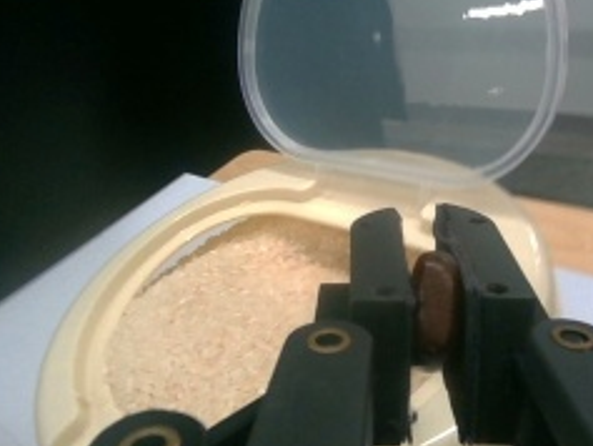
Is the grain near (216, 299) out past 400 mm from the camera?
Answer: no
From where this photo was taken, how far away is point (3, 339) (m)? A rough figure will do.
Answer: 0.50 m.
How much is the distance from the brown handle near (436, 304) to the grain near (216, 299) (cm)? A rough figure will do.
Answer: Roughly 16 cm in a straight line.
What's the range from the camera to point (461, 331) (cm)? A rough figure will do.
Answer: 8 cm from the camera.
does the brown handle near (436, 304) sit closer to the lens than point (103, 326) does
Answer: yes
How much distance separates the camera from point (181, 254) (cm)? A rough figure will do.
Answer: It's about 27 cm away.
